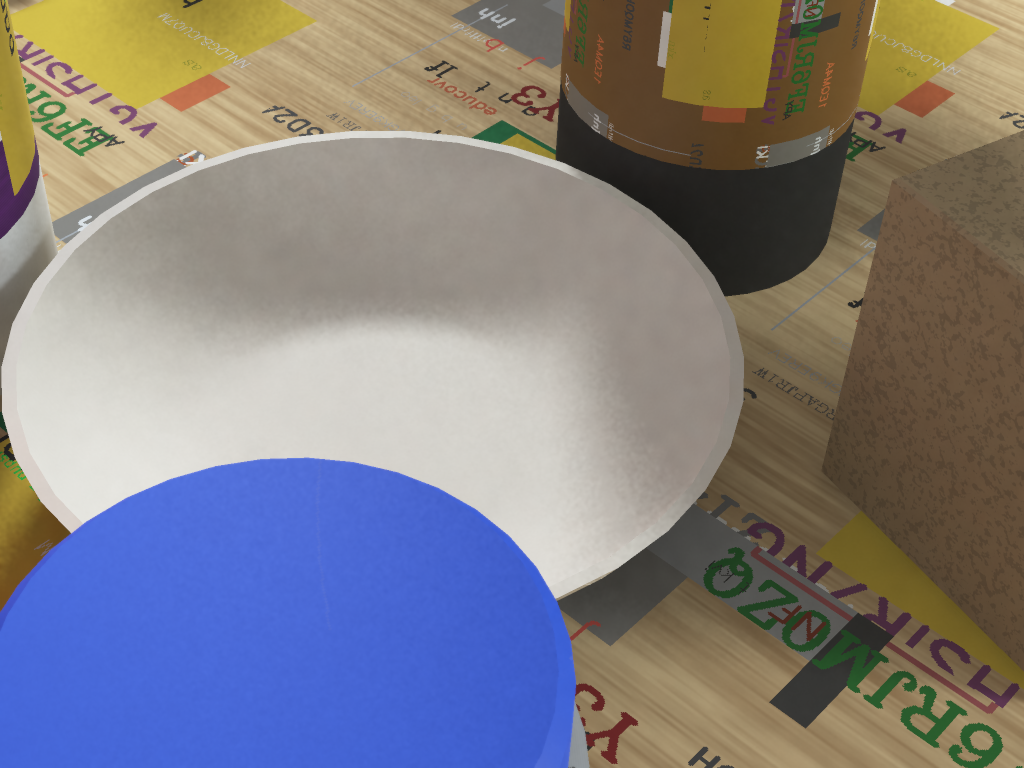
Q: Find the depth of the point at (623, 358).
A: 37.7 centimeters.
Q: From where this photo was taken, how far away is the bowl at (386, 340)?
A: 39.1 centimeters.
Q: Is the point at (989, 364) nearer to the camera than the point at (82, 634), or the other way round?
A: The point at (82, 634).
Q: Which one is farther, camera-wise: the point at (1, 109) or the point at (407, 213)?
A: The point at (407, 213).
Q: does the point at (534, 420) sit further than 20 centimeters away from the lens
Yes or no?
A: Yes.
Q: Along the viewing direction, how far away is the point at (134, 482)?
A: 34.5 centimeters.
